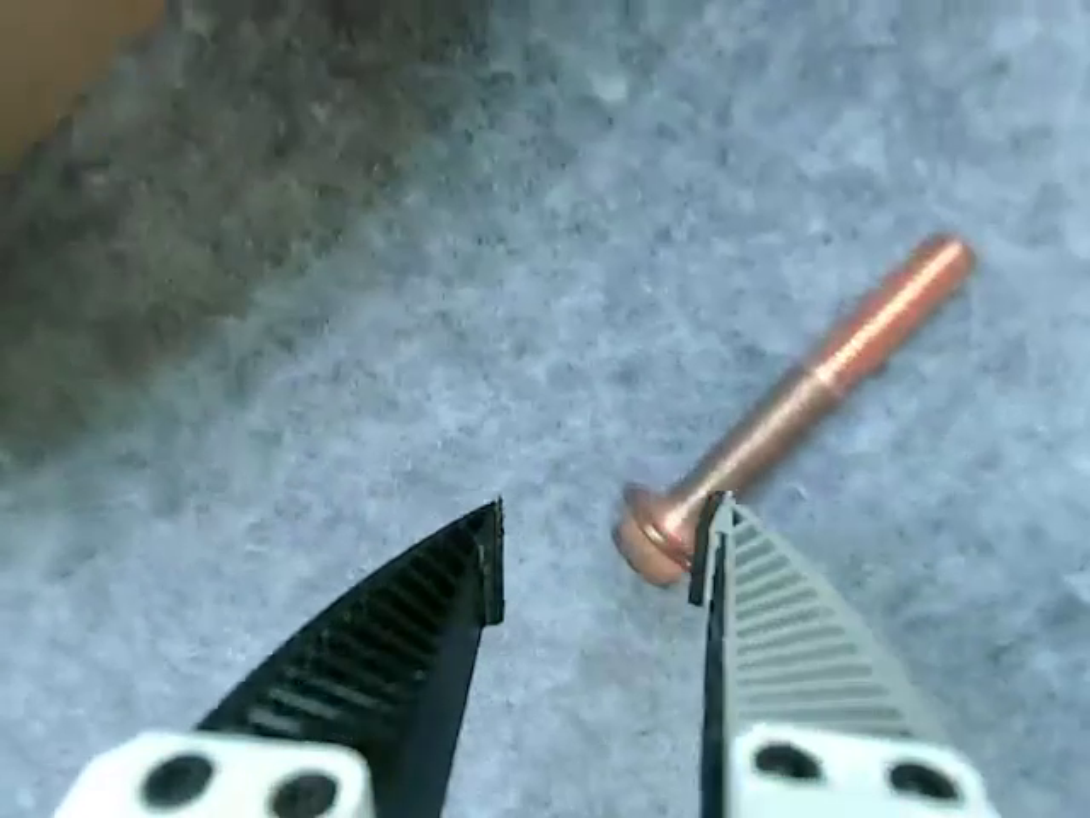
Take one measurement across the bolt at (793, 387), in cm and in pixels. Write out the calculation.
Physical span ≈ 7.7 cm
Opposite edges: (627, 560), (941, 234)
Apparent span = √((941 - 627)² + (560 - 234)²) = 453 px
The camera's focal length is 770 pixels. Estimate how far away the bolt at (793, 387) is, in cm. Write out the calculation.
Distance from the camera = focal length · physical span / apparent span = 770 · 7.7 / 453 = 13.1 cm
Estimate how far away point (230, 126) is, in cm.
11.9
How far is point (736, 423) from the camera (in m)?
0.137
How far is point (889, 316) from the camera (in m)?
0.127
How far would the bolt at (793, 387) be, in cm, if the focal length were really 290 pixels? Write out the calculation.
Distance from the camera = focal length · physical span / apparent span = 290 · 7.7 / 453 = 4.9 cm
